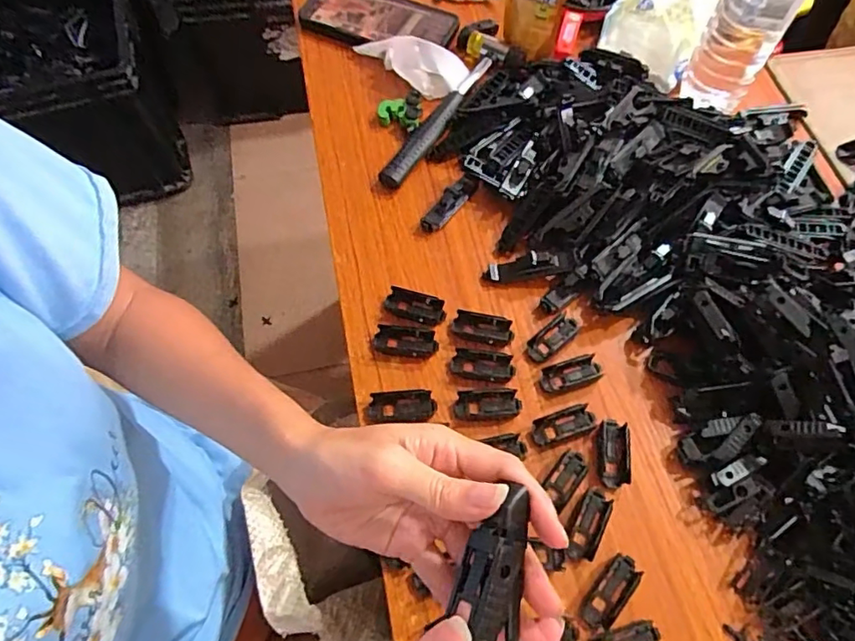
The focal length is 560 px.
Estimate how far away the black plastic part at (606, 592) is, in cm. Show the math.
Edge pixels: (632, 558), (587, 628)
Real size ≈ 5.5 cm
Size in pixels = sqrt((632 - 587)^2 + (628 - 558)^2) = 83 px
Distance = focal length * real size / size in pixels = 560 * 5.5 / 83 = 37.1 cm
